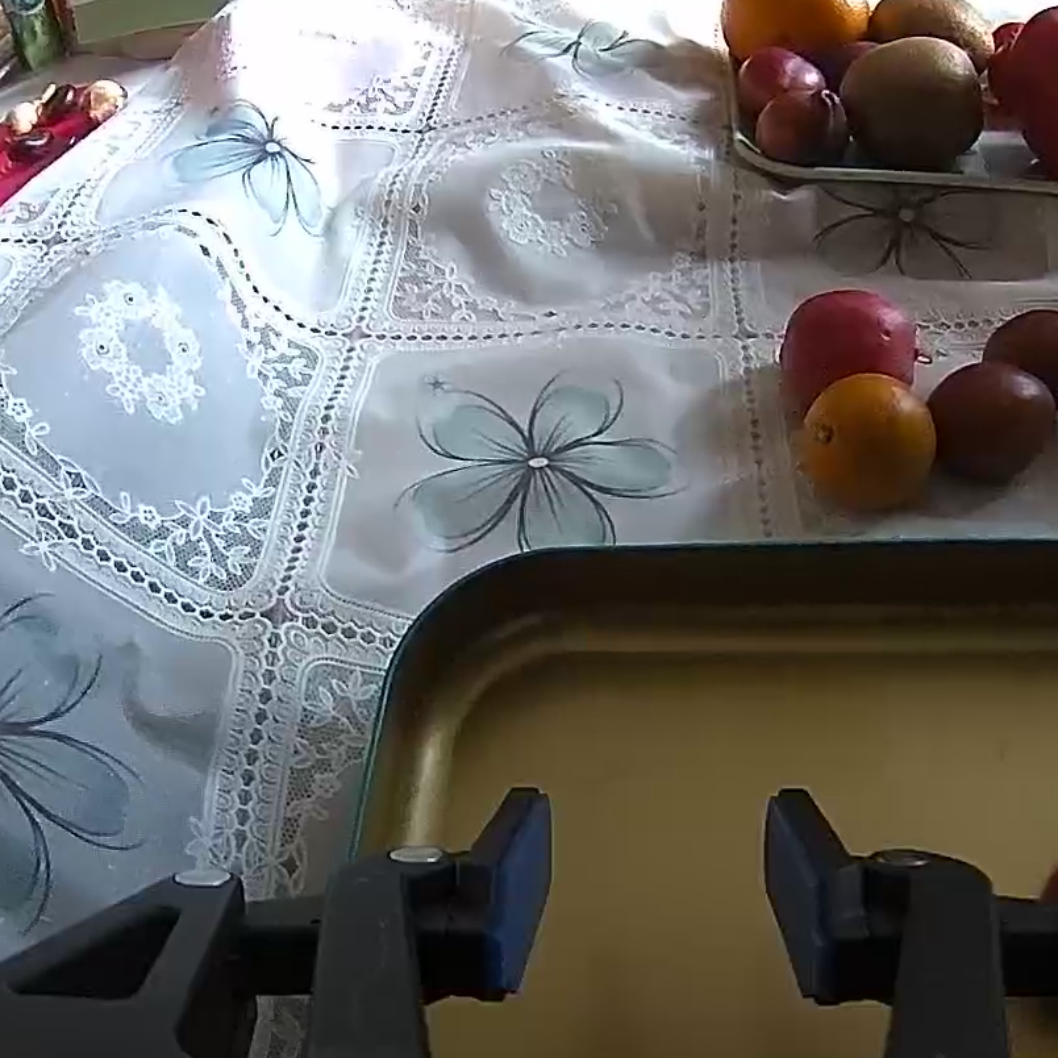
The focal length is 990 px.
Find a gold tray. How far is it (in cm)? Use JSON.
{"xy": [1004, 702], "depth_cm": 23.5}
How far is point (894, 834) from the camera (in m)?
0.218
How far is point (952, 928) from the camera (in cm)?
8.5
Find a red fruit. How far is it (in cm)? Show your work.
Location: (844, 333)
Opposite edges: (780, 362), (914, 325)
Apparent span = sqrt((914 - 780)^2 + (362 - 325)^2) = 139 px
True span: about 4.3 cm
Distance = focal length * true span / apparent span = 990 * 4.3 / 139 = 30.6 cm
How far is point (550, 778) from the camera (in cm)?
22.8
